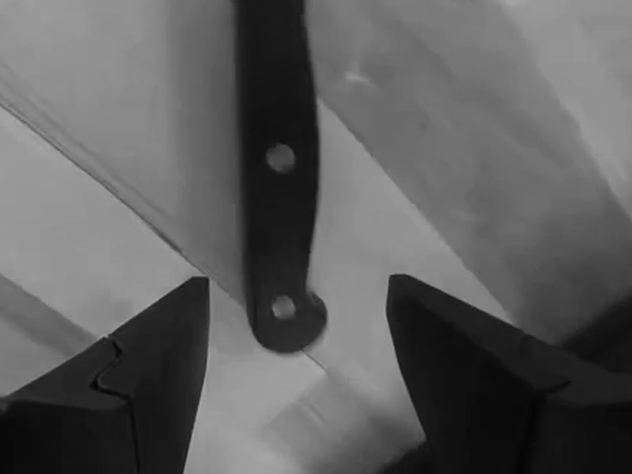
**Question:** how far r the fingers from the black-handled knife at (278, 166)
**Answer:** ~3.0 centimeters

